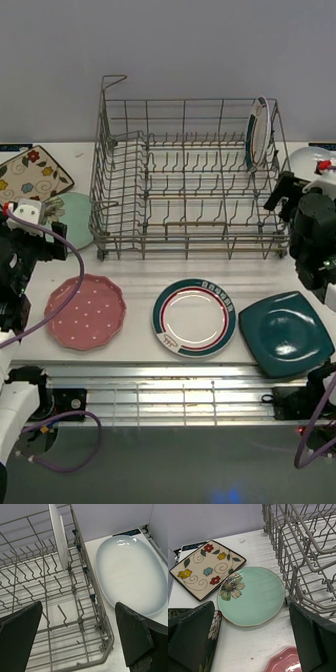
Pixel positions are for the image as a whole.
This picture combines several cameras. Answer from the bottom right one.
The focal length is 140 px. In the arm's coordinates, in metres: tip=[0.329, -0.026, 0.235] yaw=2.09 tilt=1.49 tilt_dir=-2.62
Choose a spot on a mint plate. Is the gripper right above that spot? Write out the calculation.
Mint plate: pixel (253, 595)
Going straight down, the gripper lands at: (264, 648)
Error right in the picture ≈ -0.025 m
Error up in the picture ≈ 0.149 m
Picture right, in the arm's axes = (cos(yaw), sin(yaw)) = (cos(2.09), sin(2.09)) = (-0.496, 0.868)
Picture up, in the arm's axes = (-sin(yaw), cos(yaw)) = (-0.868, -0.496)
Move = error right · picture right + error up · picture up = -0.025 · (-0.496, 0.868) + 0.149 · (-0.868, -0.496) = (-0.117, -0.096) m
New position = tip + move = (0.329, -0.026) + (-0.117, -0.096) = (0.212, -0.122) m
Length of the move = √((-0.117)² + (-0.096)²) = 0.151 m
Lined up (within 0.02 m)? 0.151 ≥ 0.02, so no
